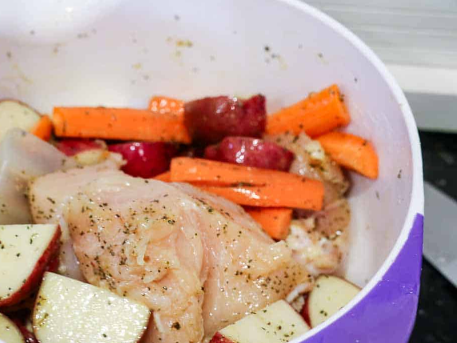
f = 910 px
### I'm curious how wide the orange carrot at <249, 183> is. In cm, please.
around 2 cm

### What length does the orange carrot at <249, 183> have, in cm?
around 8 cm

### Compute the depth of the spatula head at <16, 177> in camera coordinates. In cm, please.
around 44 cm

